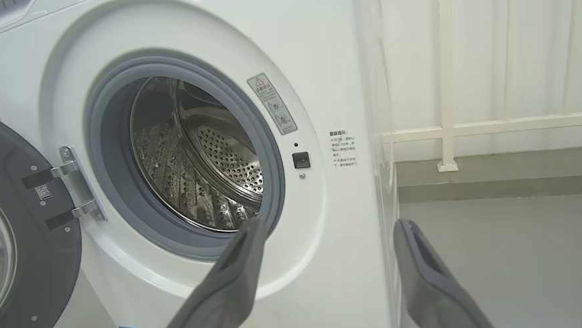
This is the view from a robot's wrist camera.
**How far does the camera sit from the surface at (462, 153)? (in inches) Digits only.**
47.5

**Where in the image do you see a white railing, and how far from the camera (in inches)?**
(446, 56), 39.8 inches

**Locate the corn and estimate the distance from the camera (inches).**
not in view

